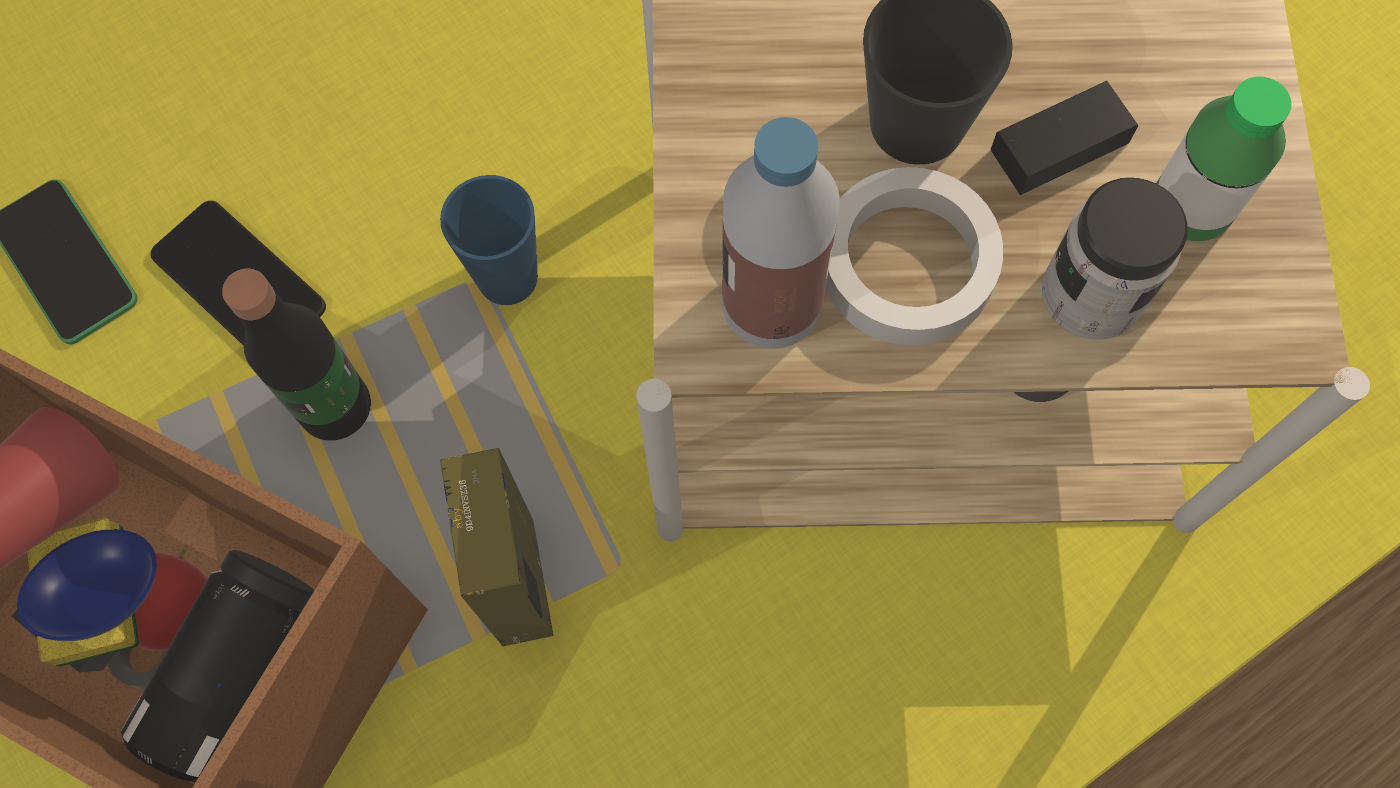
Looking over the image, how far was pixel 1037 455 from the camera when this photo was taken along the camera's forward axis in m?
0.970

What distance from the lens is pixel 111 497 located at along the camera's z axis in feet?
3.703

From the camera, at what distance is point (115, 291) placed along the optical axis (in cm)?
118.3

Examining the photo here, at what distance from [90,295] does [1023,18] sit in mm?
777

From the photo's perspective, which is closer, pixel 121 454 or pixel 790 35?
pixel 790 35

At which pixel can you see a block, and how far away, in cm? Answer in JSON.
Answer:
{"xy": [1063, 137], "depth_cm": 85.3}

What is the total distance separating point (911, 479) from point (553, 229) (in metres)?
0.365

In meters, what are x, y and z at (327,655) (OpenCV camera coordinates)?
(-0.243, 0.170, 0.931)

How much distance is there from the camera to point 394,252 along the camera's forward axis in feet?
3.942

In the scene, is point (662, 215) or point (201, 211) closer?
point (662, 215)

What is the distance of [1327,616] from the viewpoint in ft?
5.987

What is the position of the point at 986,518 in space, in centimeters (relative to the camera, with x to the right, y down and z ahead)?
(22.3, 9.7, 111.3)

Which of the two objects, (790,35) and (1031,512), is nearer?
(790,35)

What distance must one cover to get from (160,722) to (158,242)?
441mm

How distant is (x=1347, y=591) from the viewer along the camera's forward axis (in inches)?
72.26

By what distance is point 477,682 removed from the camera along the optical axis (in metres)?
1.080

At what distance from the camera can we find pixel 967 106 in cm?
79.3

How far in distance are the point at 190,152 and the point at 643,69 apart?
399mm
